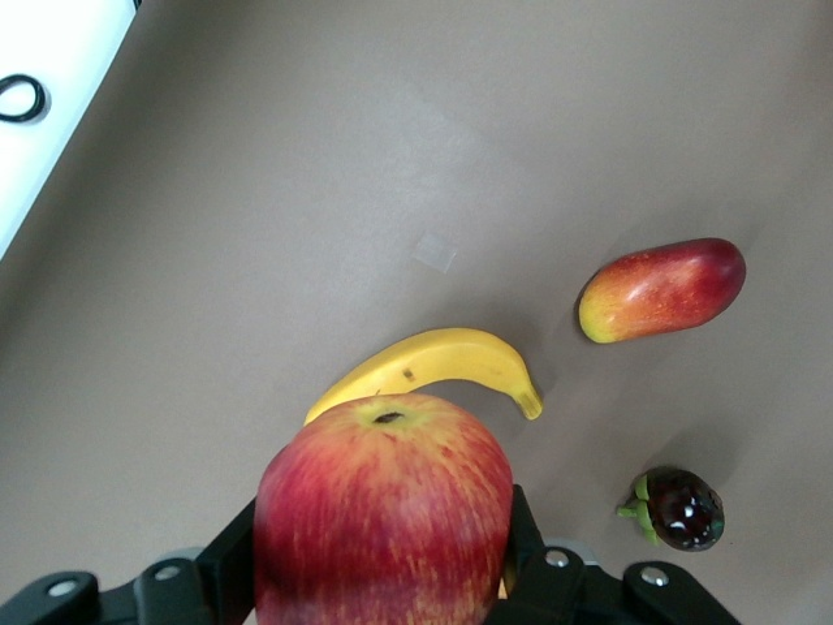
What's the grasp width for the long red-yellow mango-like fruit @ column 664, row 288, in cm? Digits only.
6.2
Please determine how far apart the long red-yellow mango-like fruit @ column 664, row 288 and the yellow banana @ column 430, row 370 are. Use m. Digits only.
0.175
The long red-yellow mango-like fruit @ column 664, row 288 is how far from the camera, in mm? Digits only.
350
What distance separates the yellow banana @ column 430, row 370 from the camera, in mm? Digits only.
373
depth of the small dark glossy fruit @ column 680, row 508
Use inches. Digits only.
15.1
